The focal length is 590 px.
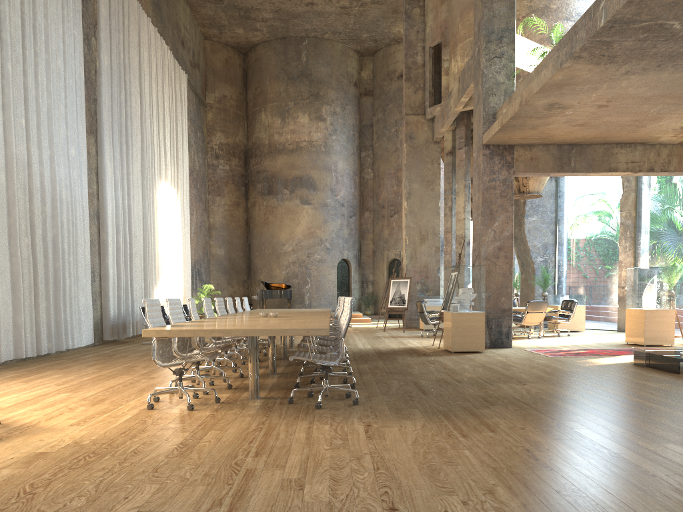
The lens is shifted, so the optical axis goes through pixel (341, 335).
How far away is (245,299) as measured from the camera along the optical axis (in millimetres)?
11821

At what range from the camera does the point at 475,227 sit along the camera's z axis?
11.6 m

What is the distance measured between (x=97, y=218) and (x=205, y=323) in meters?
8.20

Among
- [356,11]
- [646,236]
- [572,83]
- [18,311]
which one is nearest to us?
[572,83]

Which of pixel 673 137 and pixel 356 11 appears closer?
pixel 673 137

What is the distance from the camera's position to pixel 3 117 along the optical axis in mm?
8956

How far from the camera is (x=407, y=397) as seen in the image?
5.98 metres

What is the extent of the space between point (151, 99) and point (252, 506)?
1605 cm

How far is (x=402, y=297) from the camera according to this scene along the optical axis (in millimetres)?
16471

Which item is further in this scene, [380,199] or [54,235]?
[380,199]

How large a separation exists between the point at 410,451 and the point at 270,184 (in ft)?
72.7

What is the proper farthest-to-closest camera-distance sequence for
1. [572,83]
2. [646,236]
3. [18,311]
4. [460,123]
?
[646,236], [460,123], [18,311], [572,83]

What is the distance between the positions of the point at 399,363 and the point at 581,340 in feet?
20.0

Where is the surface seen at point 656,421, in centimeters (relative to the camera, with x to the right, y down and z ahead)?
(255, 70, 474)

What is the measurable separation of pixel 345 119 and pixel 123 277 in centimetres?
1442

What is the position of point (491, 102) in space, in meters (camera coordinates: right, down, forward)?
(2.81, -4.37, 10.98)

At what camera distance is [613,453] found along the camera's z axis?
12.5ft

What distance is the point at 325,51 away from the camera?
24088mm

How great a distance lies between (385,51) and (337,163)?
17.2 feet

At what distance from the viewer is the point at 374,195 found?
85.7 ft

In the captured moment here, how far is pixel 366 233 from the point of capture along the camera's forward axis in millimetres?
26359

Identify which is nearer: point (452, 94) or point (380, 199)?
point (452, 94)

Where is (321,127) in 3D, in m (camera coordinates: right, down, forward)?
(-0.81, -8.58, 24.23)
